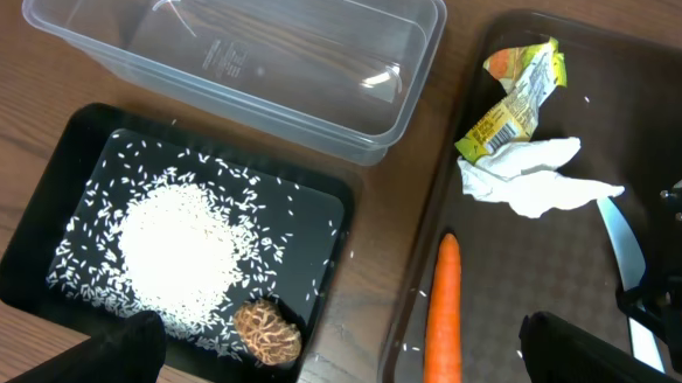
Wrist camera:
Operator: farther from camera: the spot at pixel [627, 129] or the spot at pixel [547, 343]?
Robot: the spot at pixel [627, 129]
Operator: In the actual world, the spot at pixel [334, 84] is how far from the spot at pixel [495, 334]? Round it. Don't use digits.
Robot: twenty-eight centimetres
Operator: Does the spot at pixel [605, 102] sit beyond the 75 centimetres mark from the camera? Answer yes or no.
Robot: no
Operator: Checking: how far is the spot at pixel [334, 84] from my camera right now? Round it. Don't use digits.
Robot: thirty-eight centimetres
